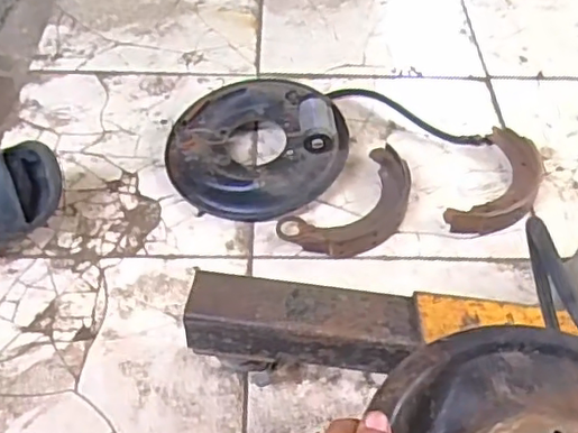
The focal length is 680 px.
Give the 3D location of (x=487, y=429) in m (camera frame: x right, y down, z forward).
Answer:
(0.131, 0.140, 0.452)

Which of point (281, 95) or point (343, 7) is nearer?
point (281, 95)

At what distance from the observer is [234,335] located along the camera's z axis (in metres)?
0.69

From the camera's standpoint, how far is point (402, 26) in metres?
1.28

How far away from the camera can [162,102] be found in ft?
3.65

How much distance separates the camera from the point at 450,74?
1.20 metres

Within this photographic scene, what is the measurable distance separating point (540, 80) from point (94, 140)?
75.7 cm

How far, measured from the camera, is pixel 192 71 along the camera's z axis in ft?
3.86

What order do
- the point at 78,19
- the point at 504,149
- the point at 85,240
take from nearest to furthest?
the point at 85,240 < the point at 504,149 < the point at 78,19

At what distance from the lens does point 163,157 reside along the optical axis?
1.03 m

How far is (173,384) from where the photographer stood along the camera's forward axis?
2.629 feet

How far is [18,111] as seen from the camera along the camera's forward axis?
3.583 ft

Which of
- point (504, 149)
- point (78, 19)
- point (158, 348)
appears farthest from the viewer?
point (78, 19)

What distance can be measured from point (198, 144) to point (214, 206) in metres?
0.11

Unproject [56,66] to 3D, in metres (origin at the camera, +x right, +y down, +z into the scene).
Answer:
(-0.397, -0.256, 1.164)

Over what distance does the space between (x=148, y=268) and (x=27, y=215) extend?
0.548 feet

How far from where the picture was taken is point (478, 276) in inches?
35.91

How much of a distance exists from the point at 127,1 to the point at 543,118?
779 millimetres

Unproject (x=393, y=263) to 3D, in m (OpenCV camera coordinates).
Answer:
(0.139, 0.062, 0.915)

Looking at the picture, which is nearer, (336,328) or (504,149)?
(336,328)

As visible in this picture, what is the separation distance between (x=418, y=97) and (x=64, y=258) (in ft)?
2.04

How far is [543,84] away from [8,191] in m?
0.88

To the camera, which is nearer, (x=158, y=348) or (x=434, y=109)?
(x=158, y=348)
